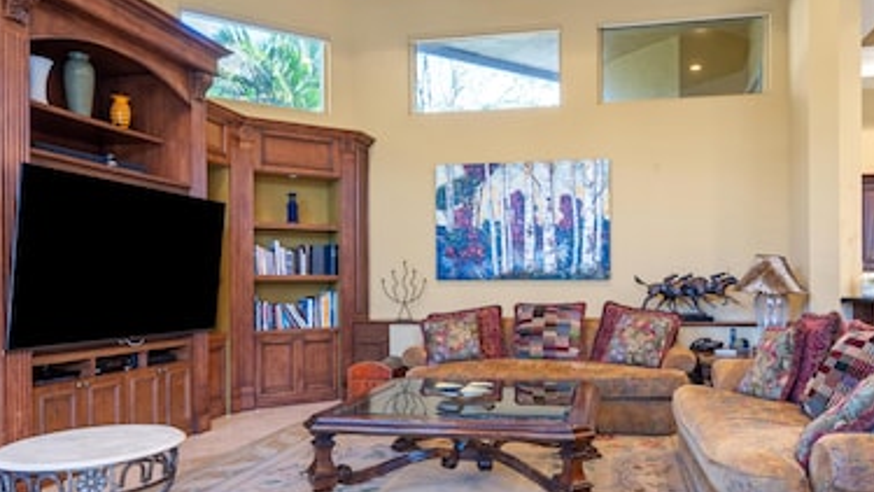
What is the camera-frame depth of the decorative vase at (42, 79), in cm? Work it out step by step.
Opposite edges: (42, 55), (37, 103)
Real size parallel to the image plane ≈ 27.6 cm
Apparent size = √((42 - 37)² + (103 - 55)²) = 48 px
Focal length ≈ 670 px
Depth = focal length · real size / apparent size = 670 · 27.6 / 48 = 385.2 cm
